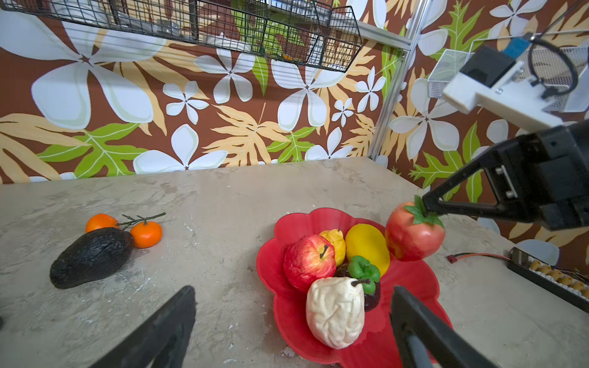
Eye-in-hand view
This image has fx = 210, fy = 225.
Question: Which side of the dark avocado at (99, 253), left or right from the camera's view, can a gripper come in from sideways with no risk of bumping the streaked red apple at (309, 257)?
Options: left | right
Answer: left

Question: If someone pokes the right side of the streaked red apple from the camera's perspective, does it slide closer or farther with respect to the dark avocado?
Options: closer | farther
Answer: closer

